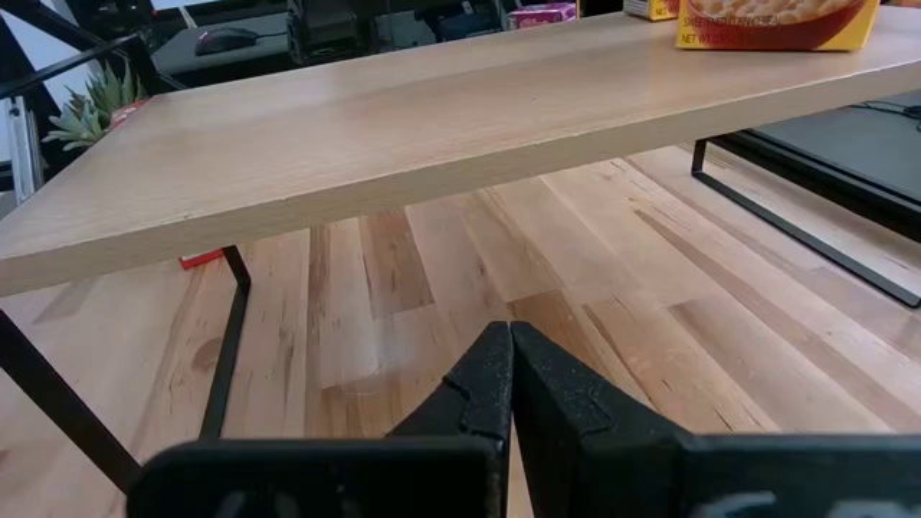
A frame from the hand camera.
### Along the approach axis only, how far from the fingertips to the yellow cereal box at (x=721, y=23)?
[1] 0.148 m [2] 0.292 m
1

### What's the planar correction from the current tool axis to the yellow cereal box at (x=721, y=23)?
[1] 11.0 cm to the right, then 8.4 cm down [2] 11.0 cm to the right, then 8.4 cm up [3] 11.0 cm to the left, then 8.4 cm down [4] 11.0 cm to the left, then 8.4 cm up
2

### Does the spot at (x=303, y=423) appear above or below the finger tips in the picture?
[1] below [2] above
1

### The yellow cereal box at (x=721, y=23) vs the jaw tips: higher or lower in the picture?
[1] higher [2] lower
1

